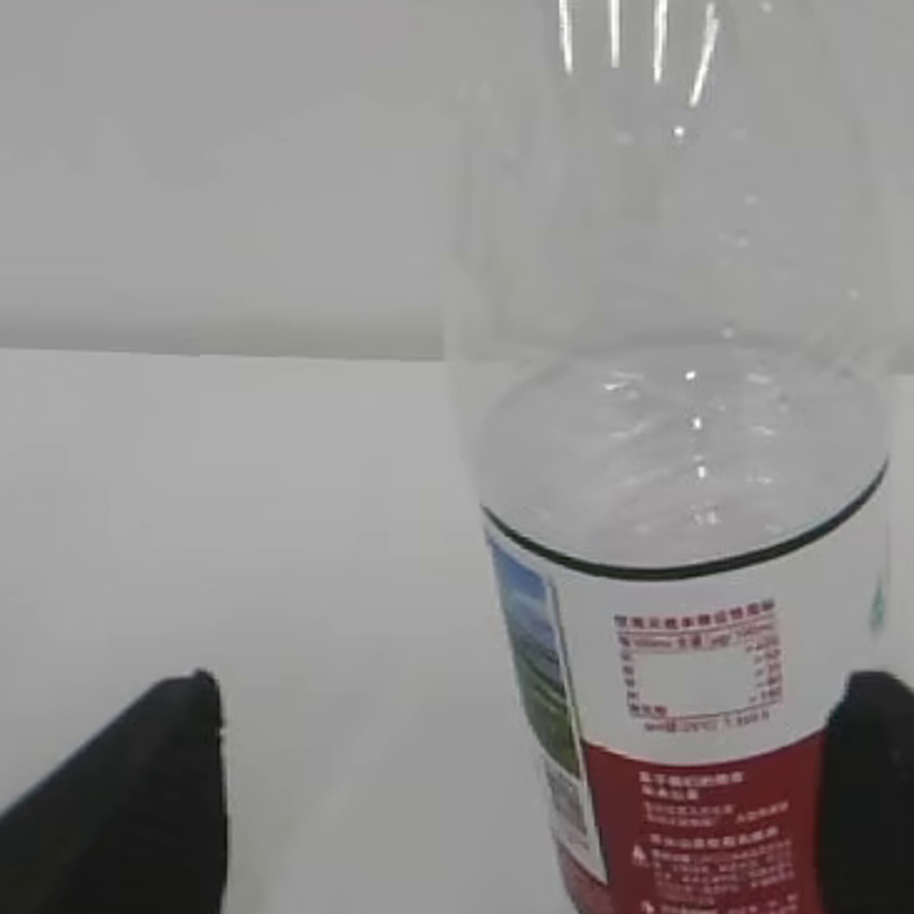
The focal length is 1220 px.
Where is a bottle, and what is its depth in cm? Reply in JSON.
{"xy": [700, 618], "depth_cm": 16.8}
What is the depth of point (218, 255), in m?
0.499
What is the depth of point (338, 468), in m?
0.428
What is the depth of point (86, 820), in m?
0.087
